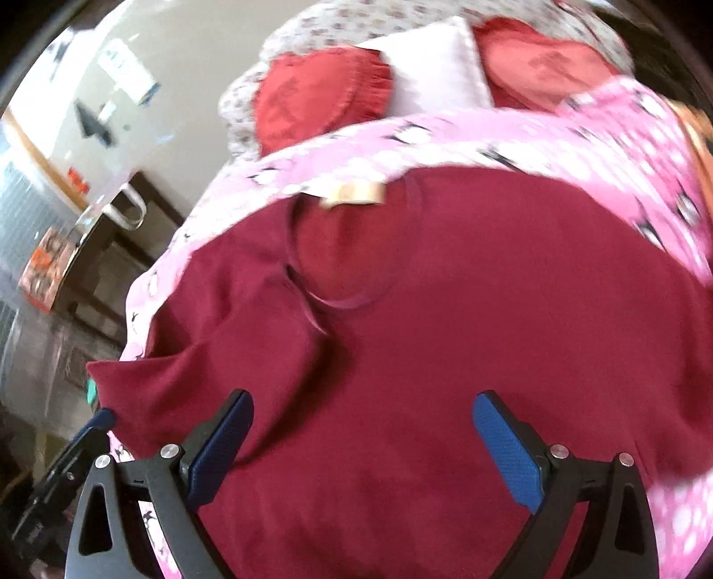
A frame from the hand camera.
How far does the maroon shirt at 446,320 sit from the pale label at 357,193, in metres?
Roughly 0.115 m.
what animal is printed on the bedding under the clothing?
penguins
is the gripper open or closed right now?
it's open, with its two fingers spread well apart.
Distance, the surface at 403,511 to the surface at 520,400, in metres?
Roughly 0.084 m.
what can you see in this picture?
a dark red shirt on a pink patterned blanket, some red and white pillows, a small dark table with stuff on it, and the gripper's fingers.
